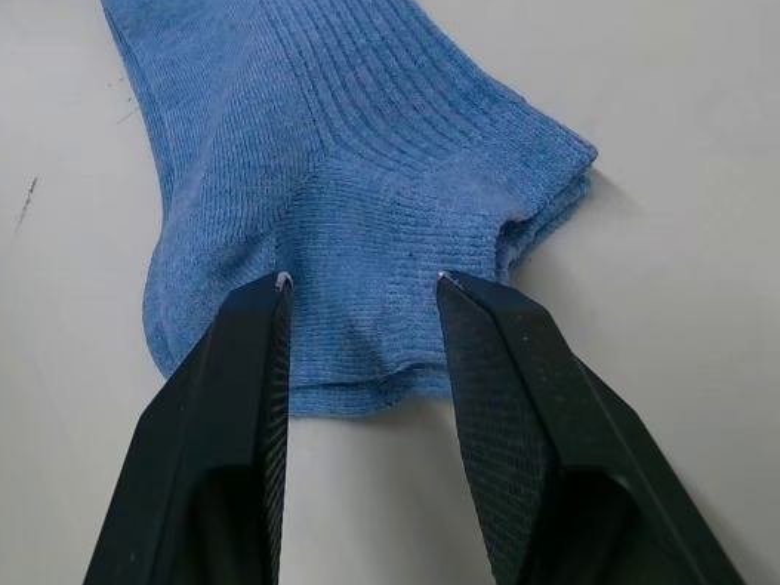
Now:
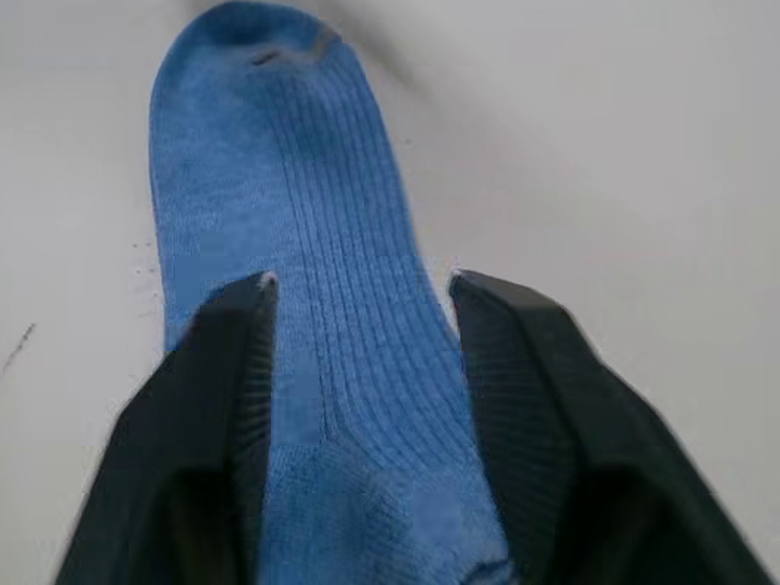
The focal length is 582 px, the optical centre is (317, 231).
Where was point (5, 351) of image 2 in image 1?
[18, 212]
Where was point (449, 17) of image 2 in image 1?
out of view
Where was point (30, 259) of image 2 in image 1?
[22, 131]
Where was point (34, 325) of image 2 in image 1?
[38, 182]
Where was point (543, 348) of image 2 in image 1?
on the gripper
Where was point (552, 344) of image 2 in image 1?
on the gripper
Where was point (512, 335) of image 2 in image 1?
on the gripper
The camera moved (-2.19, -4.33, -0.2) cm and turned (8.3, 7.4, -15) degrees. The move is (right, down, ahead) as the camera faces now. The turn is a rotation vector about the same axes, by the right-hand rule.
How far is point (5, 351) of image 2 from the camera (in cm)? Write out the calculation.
Match in image 1: (18, 212)
Lens distortion: small
With the camera's turn undone = (18, 212) rotated by (-8.3, -7.4, 15) degrees = (-77, 204)
Parallax in y = 204 − 351 = -147 px
Pixels from centre = 204 − 231 = -27 px
Depth = (focal length × move down − pixels from centre × move ahead) / parallax = (582 × (-4.33) − (-27) × (-0.2)) / (-147) = (-2520.06 − 5.4) / (-147) = -2525.46 / (-147) = 17.2 cm
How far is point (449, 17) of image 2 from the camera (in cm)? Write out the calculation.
Match in image 1: out of view, so can't triangulate
Estimated depth ≈ 24.5 cm
